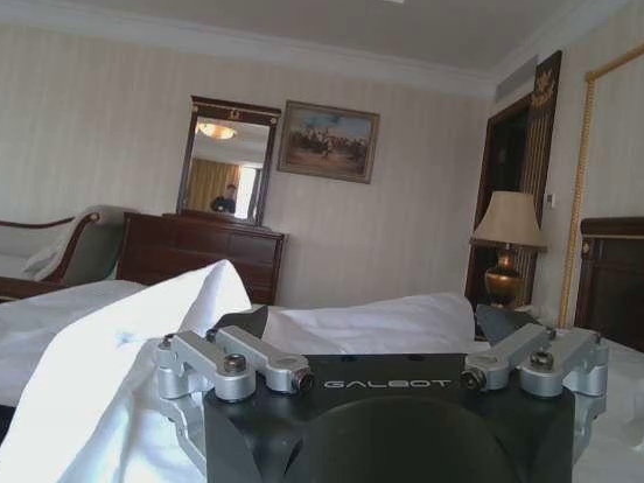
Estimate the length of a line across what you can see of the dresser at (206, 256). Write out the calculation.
Physical size ≈ 114.4 cm
Endpoints: (124, 243), (279, 268)
Apparent size = √((279 − 124)² + (268 − 243)²) = 157 px
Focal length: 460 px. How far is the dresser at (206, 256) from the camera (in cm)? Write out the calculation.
Depth = focal length × physical size ÷ apparent size = 460 × 114.4 ÷ 157 = 335.2 cm
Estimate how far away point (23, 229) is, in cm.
362.6
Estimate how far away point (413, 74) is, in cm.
402.3
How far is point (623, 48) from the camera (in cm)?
222.1
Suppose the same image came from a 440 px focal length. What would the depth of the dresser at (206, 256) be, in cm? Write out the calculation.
Depth = focal length × physical size ÷ apparent size = 440 × 114.4 ÷ 157 = 320.6 cm
